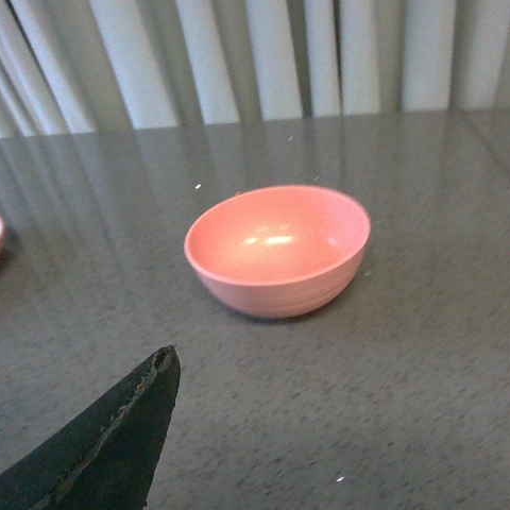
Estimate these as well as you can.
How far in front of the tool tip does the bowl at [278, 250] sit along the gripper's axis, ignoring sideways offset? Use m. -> 0.26m.
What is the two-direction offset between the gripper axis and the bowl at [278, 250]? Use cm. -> Left 3cm and down 11cm.
